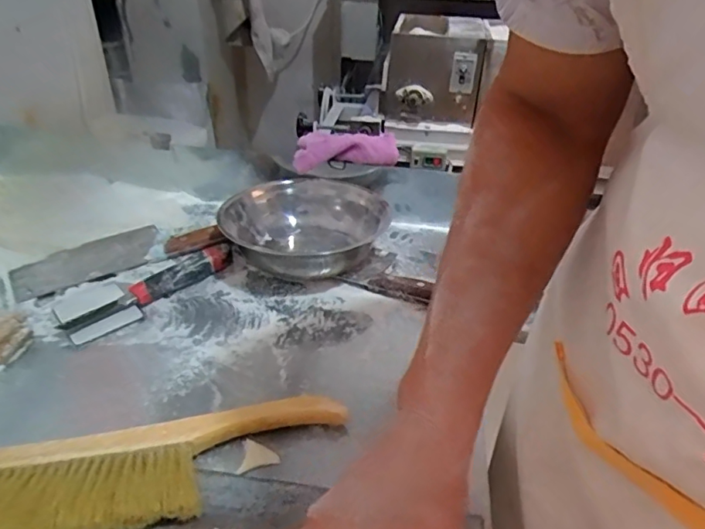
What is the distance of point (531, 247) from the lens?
346mm

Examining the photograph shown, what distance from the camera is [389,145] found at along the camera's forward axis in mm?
782

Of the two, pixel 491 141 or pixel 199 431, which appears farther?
pixel 199 431

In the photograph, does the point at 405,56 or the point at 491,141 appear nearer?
the point at 491,141

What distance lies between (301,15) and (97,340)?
1847 mm

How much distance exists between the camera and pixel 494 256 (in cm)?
33.7

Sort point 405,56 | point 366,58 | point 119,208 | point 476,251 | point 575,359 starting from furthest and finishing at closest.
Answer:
point 366,58, point 405,56, point 119,208, point 575,359, point 476,251

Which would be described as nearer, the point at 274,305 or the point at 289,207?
the point at 274,305

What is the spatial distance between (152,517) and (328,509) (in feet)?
0.542

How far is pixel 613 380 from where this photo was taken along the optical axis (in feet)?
1.088

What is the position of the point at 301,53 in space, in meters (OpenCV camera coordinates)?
(-0.216, -0.897, 2.203)

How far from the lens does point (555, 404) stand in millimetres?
440

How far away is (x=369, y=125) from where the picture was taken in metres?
1.650

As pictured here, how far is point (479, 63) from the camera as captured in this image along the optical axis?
4.931 feet

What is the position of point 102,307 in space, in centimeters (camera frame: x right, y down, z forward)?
(-28.9, 5.0, 59.8)

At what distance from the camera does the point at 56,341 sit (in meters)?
0.562

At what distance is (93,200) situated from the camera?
778mm

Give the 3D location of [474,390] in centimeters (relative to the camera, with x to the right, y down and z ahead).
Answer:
(7.2, 7.5, 30.6)

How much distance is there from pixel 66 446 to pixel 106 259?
310 millimetres

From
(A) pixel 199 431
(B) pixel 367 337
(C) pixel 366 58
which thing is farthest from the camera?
(C) pixel 366 58

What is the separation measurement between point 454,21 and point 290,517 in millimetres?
1650

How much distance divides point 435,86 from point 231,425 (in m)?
1.318

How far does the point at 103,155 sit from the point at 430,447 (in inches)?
28.74
